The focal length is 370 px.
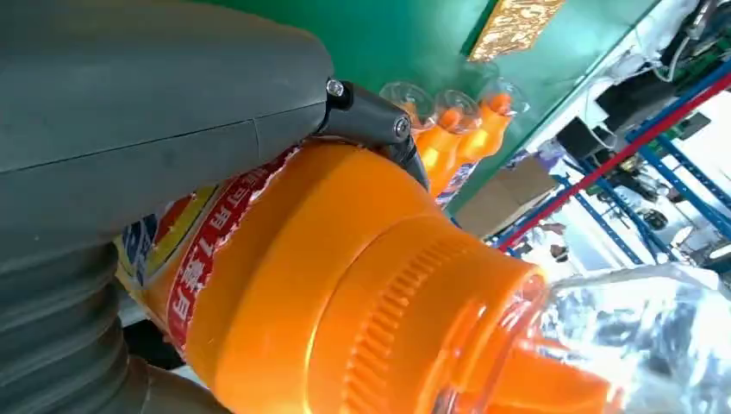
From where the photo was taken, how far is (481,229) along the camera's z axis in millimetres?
1004

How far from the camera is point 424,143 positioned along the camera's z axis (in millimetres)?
420
